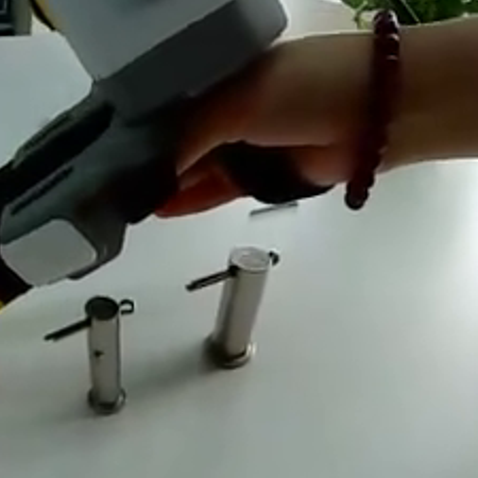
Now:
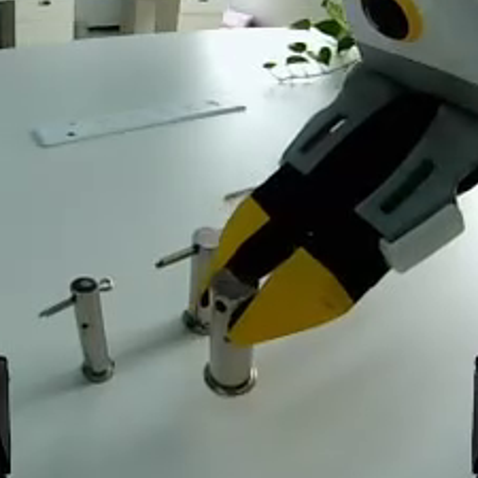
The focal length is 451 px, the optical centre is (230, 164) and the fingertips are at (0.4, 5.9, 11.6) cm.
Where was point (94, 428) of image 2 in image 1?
[101, 456]
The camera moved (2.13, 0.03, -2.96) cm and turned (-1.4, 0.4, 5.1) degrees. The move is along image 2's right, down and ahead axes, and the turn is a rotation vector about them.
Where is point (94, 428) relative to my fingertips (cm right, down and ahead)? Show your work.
In image 1: (101, 456)
Lens distortion: too large to triangulate
Estimated depth ≈ 18.6 cm
Right of the camera ≈ -6.7 cm
Down from the camera ≈ 12.9 cm
Offset = (right, down, depth) - fingertips = (-6.7, 12.9, 18.6) - (0.4, 5.9, 11.6) = (-7.1, 7.0, 7.0) cm
Between the fingers? no
